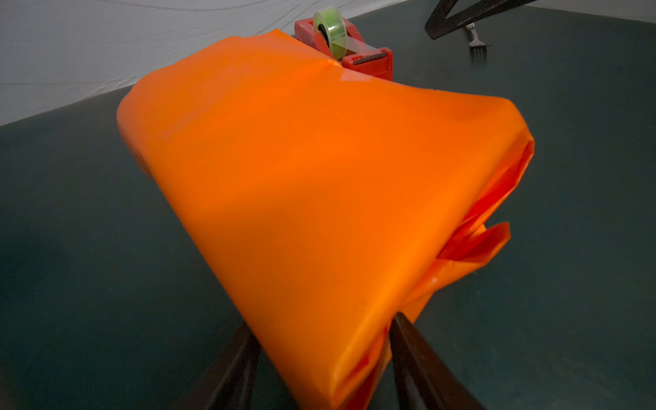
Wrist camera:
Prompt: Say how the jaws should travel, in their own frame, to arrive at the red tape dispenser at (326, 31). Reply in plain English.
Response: The TCP reaches the red tape dispenser at (326, 31) after a tool-frame translation of 0.2 inches right, 4.9 inches up and 8.7 inches forward.

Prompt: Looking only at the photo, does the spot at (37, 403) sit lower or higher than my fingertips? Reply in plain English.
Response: In the photo, the spot at (37, 403) appears lower than the fingertips.

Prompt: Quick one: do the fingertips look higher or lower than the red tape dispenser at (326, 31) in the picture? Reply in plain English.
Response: In the picture, the fingertips appear lower than the red tape dispenser at (326, 31).

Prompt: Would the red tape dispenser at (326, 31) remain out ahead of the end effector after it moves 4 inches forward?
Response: Yes

